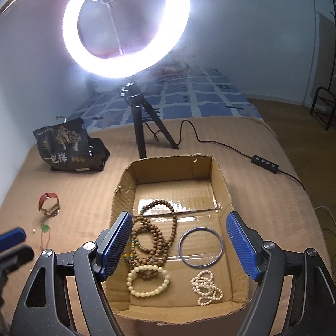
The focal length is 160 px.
Operator: Looking at this photo, is the black tripod @ <138, 134> or the cardboard box @ <120, 196> farther from where the picture was taken?
Robot: black tripod
Operator: As seen in the photo, which lies farther from the camera: pixel <140, 195> or pixel <201, 56>?
Robot: pixel <201, 56>
Operator: What's the camera's distance to pixel <96, 261>? Use cm. Leave out the unit.
Robot: 6.5
Operator: Of pixel <211, 204> and pixel <150, 54>, which lies nearer to the camera?
Robot: pixel <150, 54>
Operator: Which has the larger distance to the camera, pixel <90, 173> or pixel <115, 57>?
Robot: pixel <90, 173>
Operator: Estimate how far the cardboard box @ <120, 196> lies from the black tripod @ <138, 134> in the physical scene. Use cm. Leave out the unit.
Robot: 14.0
Operator: Find the real distance, not the image one, between pixel <201, 56> and pixel <150, 54>. Use cm. Leave out the unit.
Robot: 132.2
